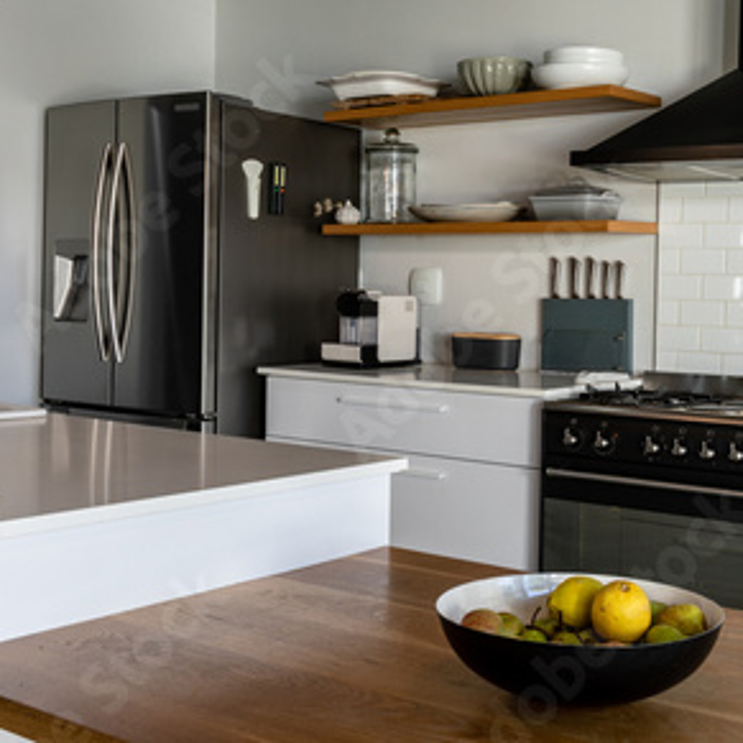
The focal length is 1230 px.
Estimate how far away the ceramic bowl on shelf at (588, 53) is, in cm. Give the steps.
Edge pixels: (544, 54), (622, 54)
True span ~ 26.5 cm
Span in the image = 622 - 544 = 78 px
Distance from the camera = focal length * true span / span in the image = 1230 * 26.5 / 78 = 417.9 cm
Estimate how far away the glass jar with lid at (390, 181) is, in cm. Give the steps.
Edge pixels: (391, 128), (389, 223)
True span ~ 37.8 cm
Span in the image = sqrt((391 - 389)**2 + (223 - 128)**2) = 95 px
Distance from the camera = focal length * true span / span in the image = 1230 * 37.8 / 95 = 489.4 cm
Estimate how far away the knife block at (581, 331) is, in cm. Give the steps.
Edge pixels: (540, 336), (633, 335)
True span ~ 33.7 cm
Span in the image = sqrt((633 - 540)**2 + (336 - 335)**2) = 93 px
Distance from the camera = focal length * true span / span in the image = 1230 * 33.7 / 93 = 445.7 cm
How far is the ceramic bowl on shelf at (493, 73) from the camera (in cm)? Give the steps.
Edge pixels: (457, 78), (529, 73)
True span ~ 25.9 cm
Span in the image = sqrt((529 - 457)**2 + (78 - 73)**2) = 72 px
Distance from the camera = focal length * true span / span in the image = 1230 * 25.9 / 72 = 442.5 cm
